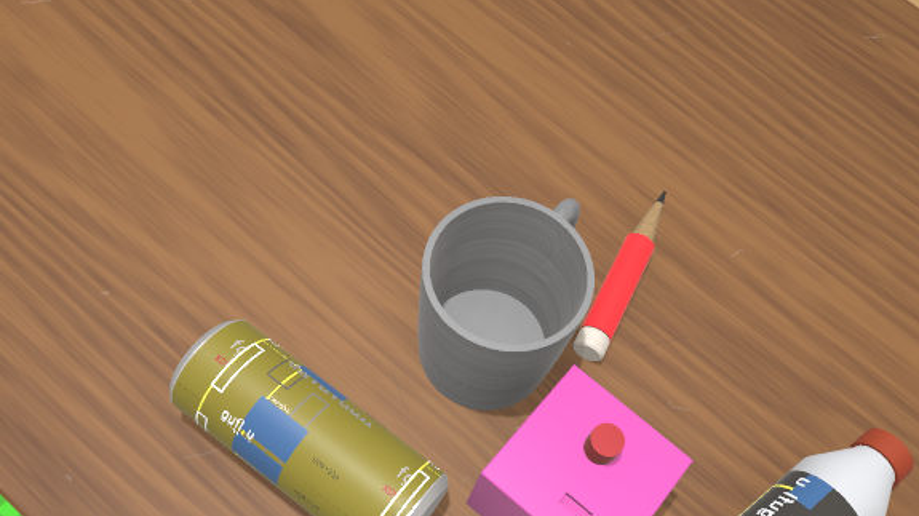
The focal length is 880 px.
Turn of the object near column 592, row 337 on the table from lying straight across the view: 63°
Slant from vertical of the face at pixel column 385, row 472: 79°
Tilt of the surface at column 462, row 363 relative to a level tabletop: 88°
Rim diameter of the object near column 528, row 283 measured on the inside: 73 mm
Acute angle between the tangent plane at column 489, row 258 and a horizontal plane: 88°
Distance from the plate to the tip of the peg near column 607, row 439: 14 mm
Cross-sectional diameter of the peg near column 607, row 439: 16 mm
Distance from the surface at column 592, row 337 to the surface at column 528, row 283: 46 mm
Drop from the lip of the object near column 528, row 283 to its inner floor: 89 mm
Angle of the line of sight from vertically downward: 29°
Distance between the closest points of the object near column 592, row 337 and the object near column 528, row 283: 11 mm
